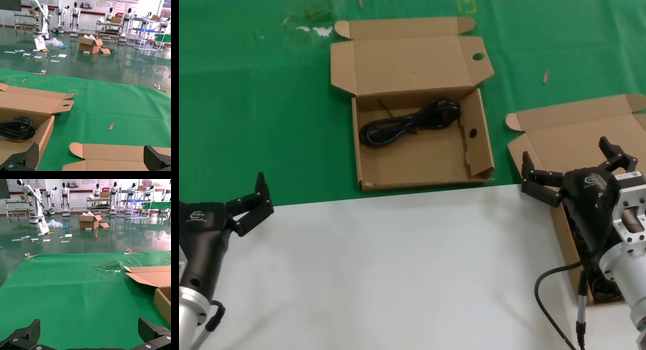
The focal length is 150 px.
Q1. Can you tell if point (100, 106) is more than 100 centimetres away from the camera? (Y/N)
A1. N

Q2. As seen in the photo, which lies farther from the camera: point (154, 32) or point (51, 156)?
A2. point (154, 32)

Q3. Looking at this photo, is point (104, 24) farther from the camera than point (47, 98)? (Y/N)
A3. Y

